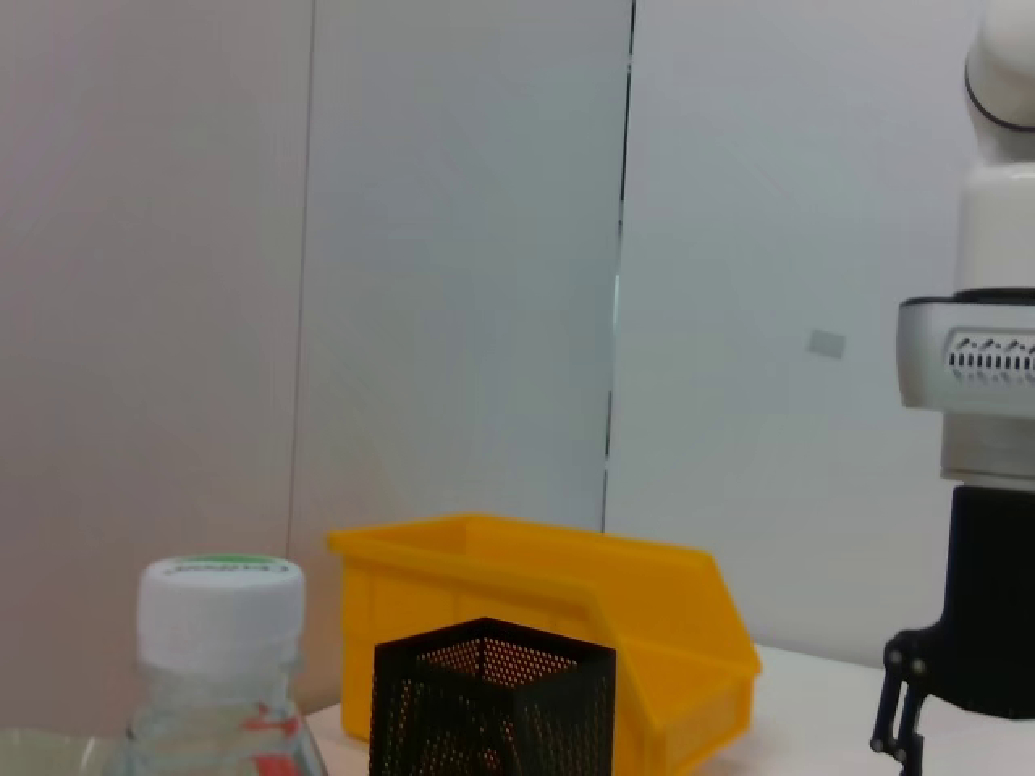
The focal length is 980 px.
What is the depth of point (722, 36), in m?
0.892
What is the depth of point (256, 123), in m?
0.574
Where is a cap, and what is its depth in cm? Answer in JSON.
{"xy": [214, 613], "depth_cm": 19.0}
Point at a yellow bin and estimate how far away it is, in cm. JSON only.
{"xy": [655, 602], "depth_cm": 59.7}
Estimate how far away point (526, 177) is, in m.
0.801
